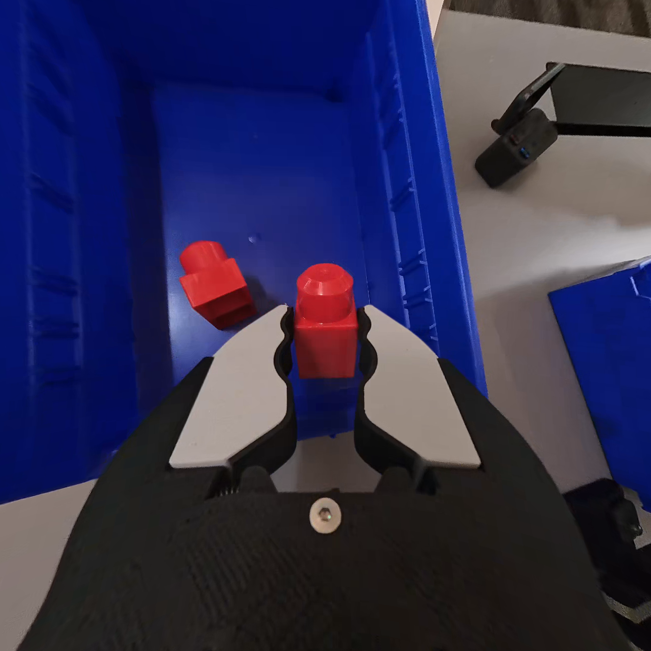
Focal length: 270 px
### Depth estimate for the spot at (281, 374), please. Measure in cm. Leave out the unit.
9.0

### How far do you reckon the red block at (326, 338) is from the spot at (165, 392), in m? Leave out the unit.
0.141

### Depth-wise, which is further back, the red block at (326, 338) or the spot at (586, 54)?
spot at (586, 54)

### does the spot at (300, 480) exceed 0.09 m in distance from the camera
Yes.

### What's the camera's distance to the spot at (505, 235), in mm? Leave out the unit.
361

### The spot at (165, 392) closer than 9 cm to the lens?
No.

